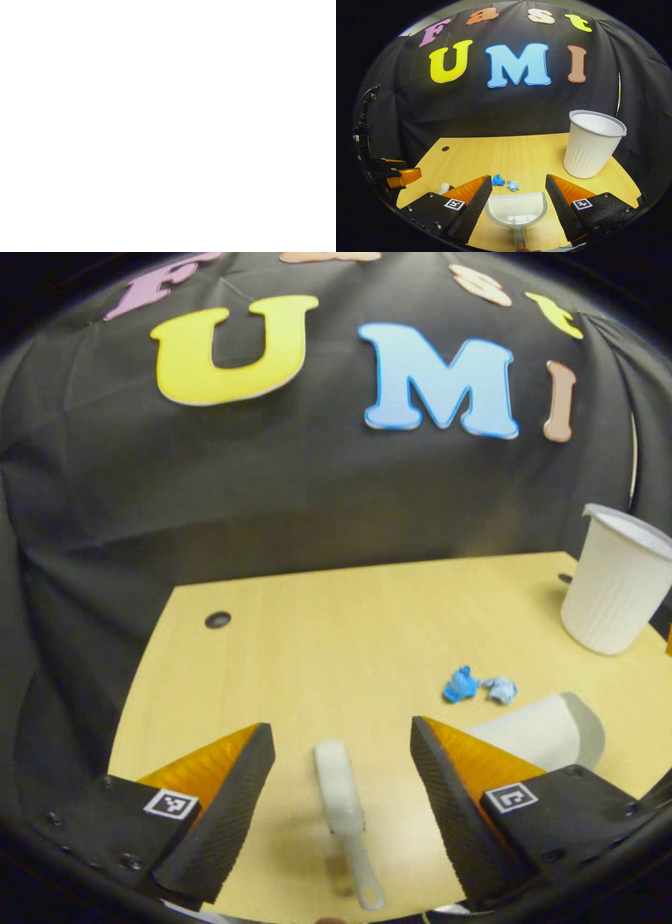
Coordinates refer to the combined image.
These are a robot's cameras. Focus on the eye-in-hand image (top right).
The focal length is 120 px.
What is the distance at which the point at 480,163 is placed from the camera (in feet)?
1.56

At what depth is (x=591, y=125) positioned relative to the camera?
32.2 centimetres

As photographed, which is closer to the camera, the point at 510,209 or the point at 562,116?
the point at 510,209

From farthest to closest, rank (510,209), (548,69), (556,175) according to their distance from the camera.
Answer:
(548,69)
(556,175)
(510,209)

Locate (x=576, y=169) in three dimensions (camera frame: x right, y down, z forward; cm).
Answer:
(24.7, 17.3, 30.3)

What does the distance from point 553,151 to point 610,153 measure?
0.30 m

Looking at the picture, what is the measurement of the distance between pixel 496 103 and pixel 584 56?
648 mm

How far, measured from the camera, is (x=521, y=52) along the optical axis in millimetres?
464

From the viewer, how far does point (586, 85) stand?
50.1 centimetres

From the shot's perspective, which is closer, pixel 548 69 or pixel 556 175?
pixel 556 175

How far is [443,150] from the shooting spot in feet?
1.92

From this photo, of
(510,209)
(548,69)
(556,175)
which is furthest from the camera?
(548,69)

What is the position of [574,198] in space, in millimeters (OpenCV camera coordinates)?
(61, 76, 65)

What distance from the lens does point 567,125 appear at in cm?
62.5

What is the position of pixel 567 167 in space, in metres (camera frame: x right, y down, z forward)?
(0.239, 0.184, 0.351)

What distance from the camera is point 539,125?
25.14 inches

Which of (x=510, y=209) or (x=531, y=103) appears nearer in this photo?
(x=510, y=209)

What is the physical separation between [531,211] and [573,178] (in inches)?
8.40

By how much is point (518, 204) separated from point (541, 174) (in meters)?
0.17

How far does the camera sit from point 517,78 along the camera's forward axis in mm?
529

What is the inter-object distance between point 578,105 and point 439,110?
0.87 metres

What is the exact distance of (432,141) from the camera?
71.4 cm

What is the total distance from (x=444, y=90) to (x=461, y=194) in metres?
0.65
